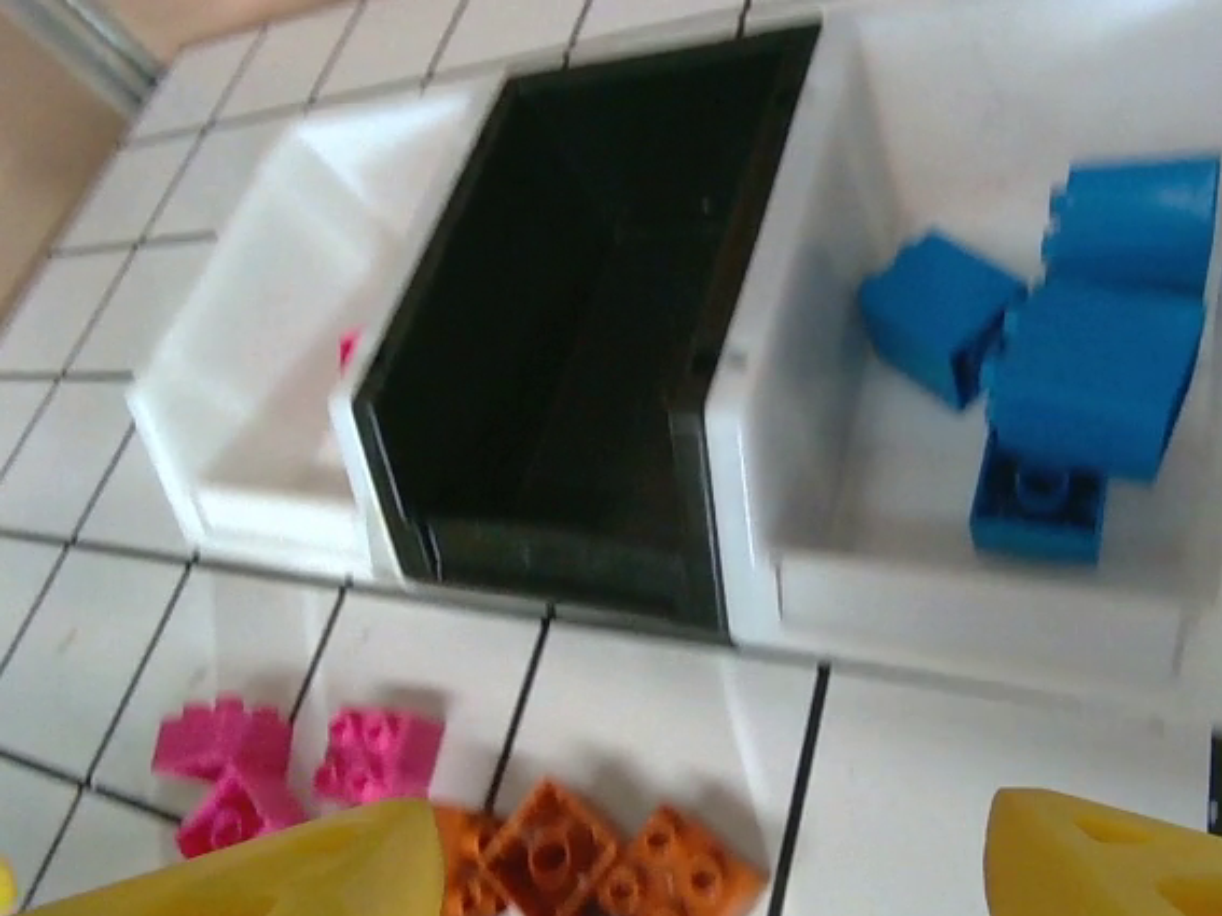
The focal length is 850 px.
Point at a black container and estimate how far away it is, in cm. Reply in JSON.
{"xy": [529, 408], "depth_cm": 31.5}
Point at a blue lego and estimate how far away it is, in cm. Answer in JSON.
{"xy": [932, 311], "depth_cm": 24.5}
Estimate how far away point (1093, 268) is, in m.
0.245
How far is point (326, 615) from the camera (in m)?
0.337
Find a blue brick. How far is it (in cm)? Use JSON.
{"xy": [1093, 371], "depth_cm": 19.3}
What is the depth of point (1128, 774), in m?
0.207
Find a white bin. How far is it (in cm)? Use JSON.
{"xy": [945, 113], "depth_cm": 26.3}
